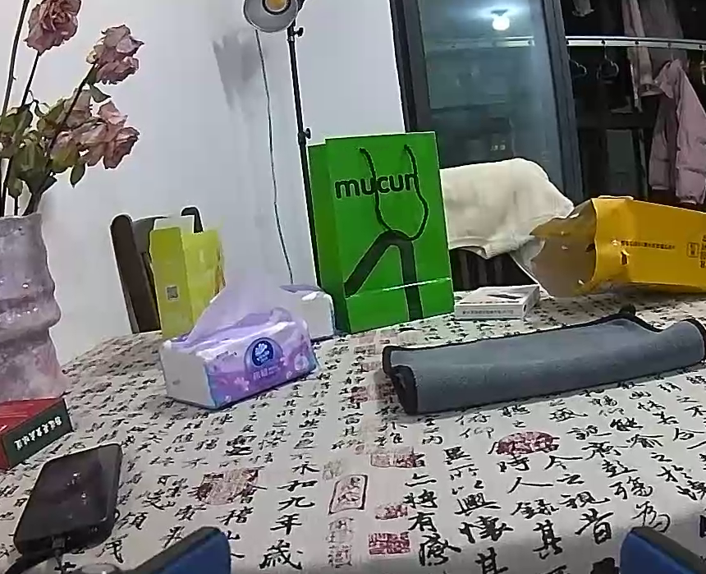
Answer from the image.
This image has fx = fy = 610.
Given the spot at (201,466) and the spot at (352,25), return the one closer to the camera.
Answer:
spot at (201,466)
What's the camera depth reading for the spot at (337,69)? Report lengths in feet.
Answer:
7.5
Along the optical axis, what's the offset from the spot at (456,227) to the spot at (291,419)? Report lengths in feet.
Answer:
-4.1
